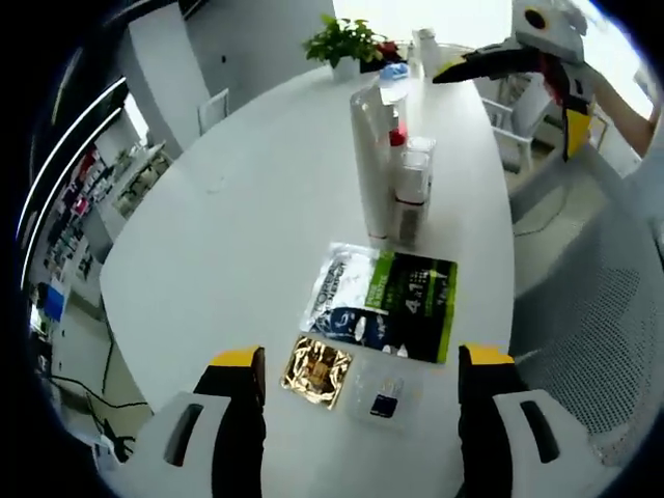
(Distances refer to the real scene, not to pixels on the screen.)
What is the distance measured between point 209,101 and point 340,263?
1.166 meters

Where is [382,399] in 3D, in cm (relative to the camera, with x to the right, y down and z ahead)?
(2.8, 13.9, 17.5)

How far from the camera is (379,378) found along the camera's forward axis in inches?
7.39

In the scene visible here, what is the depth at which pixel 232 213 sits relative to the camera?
355 mm

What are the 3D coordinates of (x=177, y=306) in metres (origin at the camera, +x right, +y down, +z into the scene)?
(-0.284, 0.085, 0.265)

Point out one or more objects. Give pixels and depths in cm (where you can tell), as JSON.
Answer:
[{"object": "tall white tube", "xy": [370, 161], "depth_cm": 15.1}, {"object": "mesh chair", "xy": [612, 311]}, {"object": "small clear sachet", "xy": [382, 392]}, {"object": "gold sachet", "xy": [316, 370], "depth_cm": 20.0}, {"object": "white round table", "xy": [239, 228], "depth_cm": 32.9}, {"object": "potted plant", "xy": [348, 42]}]

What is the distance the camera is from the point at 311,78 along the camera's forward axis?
96.3 centimetres

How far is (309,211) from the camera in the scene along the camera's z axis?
321 mm

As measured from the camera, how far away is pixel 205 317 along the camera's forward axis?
249 millimetres

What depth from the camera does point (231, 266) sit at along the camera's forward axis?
0.949ft

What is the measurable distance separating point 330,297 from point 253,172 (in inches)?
13.53

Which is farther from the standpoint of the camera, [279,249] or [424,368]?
[279,249]

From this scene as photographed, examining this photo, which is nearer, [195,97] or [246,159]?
[246,159]

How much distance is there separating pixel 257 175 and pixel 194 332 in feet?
1.063

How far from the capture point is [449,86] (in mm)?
627

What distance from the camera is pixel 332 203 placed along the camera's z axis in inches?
12.65

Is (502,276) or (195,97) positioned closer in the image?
(502,276)

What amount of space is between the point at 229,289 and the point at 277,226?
0.385ft
